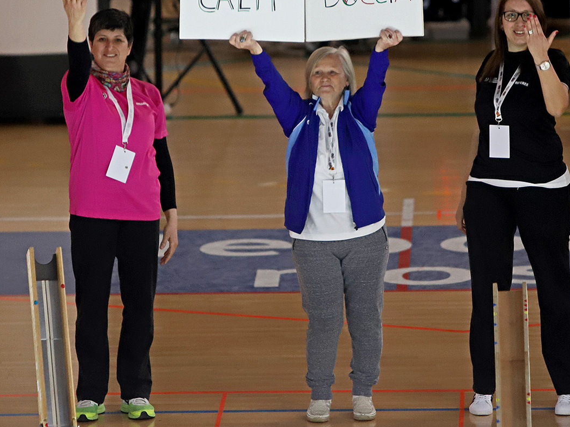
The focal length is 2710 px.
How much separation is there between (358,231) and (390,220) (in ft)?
26.8

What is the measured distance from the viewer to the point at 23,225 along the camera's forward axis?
18538 millimetres

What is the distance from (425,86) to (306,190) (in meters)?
21.7

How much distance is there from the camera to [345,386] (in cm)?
1200

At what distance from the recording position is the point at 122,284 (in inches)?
437

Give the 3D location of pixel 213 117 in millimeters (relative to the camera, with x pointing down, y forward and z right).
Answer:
(-1002, 28276, -750)

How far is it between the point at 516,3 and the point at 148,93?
5.27 ft

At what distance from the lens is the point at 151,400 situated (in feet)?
38.1

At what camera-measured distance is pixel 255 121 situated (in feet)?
91.0

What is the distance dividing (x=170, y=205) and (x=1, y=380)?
1.42 m

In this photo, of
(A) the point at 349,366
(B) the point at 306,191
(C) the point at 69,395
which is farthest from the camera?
(A) the point at 349,366

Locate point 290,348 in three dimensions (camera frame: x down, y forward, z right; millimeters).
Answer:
(653, 13119, 29)

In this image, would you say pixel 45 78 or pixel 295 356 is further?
pixel 45 78

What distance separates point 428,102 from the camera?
29.6 metres

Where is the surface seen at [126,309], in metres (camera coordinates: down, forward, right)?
(0.39, 11.03, -0.64)

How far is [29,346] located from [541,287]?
334cm

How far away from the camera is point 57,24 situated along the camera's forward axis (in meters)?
27.0

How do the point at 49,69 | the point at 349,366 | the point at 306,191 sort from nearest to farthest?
the point at 306,191 < the point at 349,366 < the point at 49,69

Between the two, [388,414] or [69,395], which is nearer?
[69,395]

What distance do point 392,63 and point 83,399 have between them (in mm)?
25413

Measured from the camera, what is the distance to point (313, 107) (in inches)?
416

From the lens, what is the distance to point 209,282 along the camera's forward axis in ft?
51.4

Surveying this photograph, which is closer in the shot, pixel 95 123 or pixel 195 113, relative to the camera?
pixel 95 123
